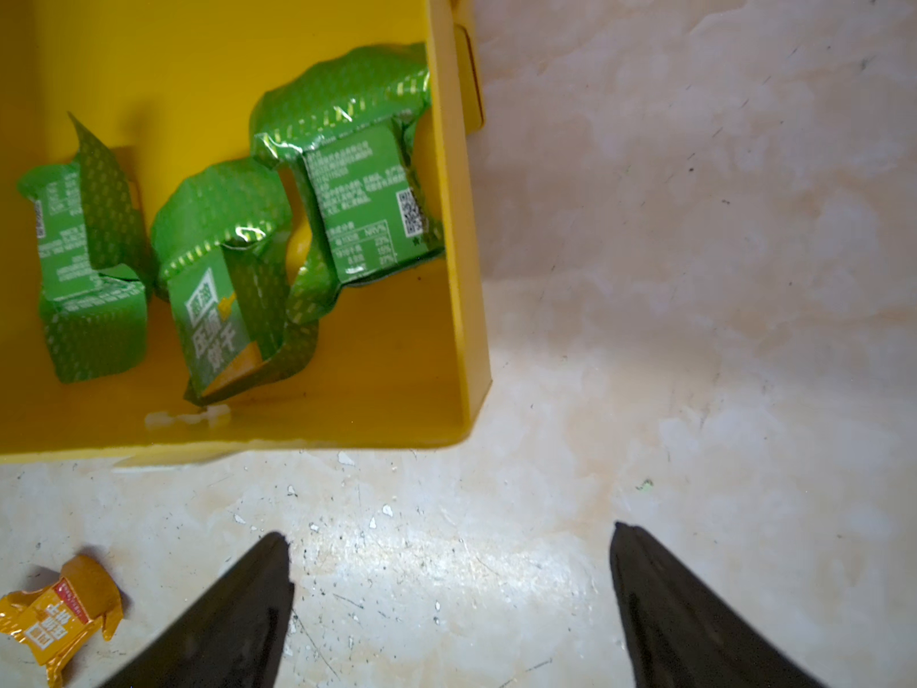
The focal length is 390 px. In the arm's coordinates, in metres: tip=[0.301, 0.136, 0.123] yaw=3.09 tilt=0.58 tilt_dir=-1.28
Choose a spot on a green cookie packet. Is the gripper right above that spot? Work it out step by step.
Green cookie packet: at (93, 245)
Where the gripper would land: (500, 452)
Offset right in the picture ≈ -0.134 m
Offset up in the picture ≈ 0.081 m
Picture right, in the arm's axes = (cos(yaw), sin(yaw)) = (cos(3.09), sin(3.09)) = (-0.999, 0.052)
Picture up, in the arm's axes = (-sin(yaw), cos(yaw)) = (-0.052, -0.999)
Move = offset right × picture right + offset up × picture up = -0.134 × (-0.999, 0.052) + 0.081 × (-0.052, -0.999) = (0.130, -0.088) m
Target = tip + move = (0.301, 0.136) + (0.130, -0.088) = (0.431, 0.048) m
Length of the move = √(0.130² + (-0.088)²) = 0.157 m
Lined up (within 0.02 m)? 0.157 ≥ 0.02, so no
